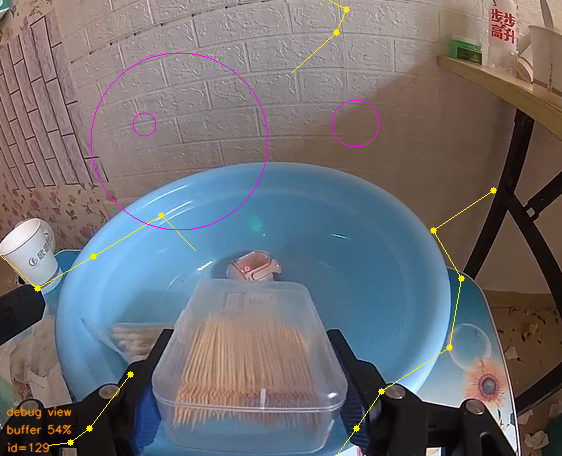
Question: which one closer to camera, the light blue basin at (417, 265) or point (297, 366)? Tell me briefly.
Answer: Point (297, 366) is the nearer one.

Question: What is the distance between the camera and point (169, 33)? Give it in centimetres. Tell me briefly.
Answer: The depth is 50cm.

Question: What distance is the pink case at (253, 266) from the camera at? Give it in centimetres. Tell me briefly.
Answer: Its depth is about 26cm.

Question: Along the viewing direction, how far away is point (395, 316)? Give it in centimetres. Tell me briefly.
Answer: The camera is 17cm from point (395, 316).

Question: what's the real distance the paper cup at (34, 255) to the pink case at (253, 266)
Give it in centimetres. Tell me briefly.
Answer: 27cm or so.

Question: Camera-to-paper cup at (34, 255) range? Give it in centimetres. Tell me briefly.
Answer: About 25cm from the camera.

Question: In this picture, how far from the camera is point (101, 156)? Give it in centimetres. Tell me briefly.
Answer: The depth is 72cm.

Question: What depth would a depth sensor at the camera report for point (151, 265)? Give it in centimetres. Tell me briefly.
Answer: About 24cm.

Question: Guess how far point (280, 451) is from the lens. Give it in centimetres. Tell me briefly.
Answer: It's 8cm away.

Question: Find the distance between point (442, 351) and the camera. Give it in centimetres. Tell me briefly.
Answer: Its depth is about 20cm.

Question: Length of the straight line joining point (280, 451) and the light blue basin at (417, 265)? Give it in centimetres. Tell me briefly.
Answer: Around 13cm, point to point.

